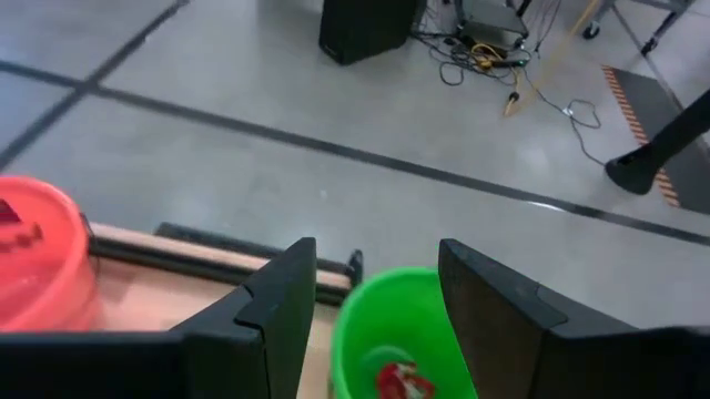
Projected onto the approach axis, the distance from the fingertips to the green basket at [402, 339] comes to 23 cm.
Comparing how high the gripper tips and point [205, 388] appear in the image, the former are higher.
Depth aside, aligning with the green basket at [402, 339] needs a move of 4 cm right and 24 cm down.
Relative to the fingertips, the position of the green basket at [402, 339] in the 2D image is lower.
